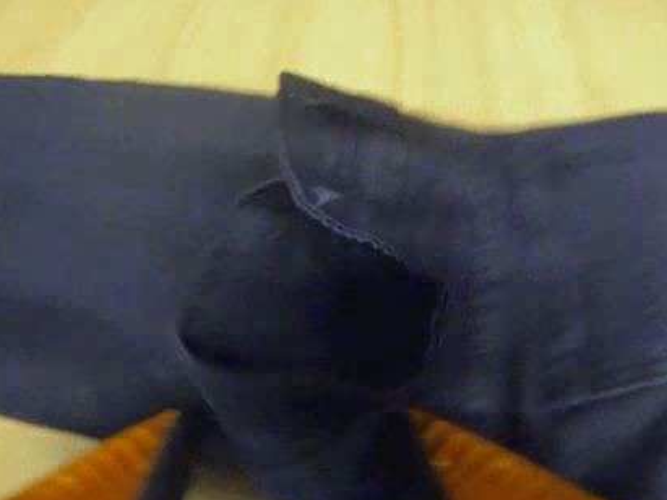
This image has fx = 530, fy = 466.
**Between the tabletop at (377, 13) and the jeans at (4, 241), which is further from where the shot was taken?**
the tabletop

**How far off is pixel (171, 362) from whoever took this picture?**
~0.179 metres

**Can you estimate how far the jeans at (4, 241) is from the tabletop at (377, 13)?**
~0.293 metres

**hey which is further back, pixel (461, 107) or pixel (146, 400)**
pixel (461, 107)

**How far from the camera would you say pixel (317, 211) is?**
~0.204 metres

